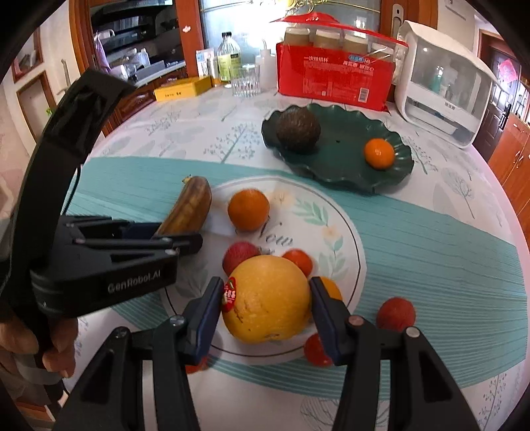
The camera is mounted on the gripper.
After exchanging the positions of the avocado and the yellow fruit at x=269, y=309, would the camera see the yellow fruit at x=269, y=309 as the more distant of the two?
Yes
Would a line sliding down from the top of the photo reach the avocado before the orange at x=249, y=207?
Yes
